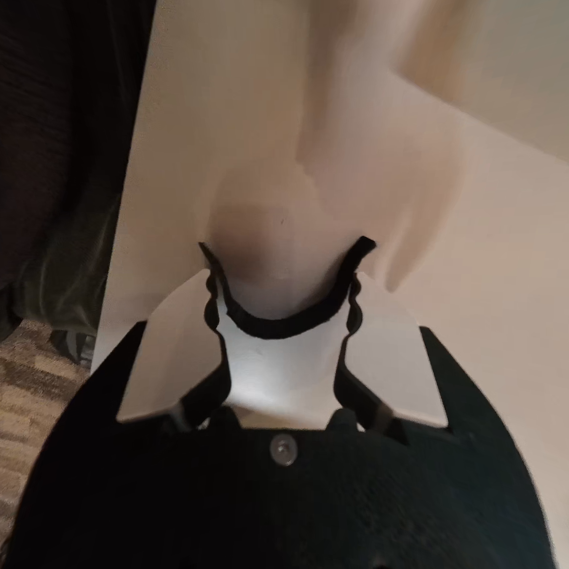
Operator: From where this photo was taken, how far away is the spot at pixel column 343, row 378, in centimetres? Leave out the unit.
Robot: 7.3
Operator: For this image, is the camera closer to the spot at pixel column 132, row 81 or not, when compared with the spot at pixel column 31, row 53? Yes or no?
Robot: No
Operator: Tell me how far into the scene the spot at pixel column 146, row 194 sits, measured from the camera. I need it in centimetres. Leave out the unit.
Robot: 13.1
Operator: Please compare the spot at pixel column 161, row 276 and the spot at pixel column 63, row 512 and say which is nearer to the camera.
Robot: spot at pixel column 63, row 512
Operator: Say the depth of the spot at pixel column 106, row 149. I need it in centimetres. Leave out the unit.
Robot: 16.1
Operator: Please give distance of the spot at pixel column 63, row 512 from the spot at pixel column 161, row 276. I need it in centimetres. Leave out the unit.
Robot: 11.8
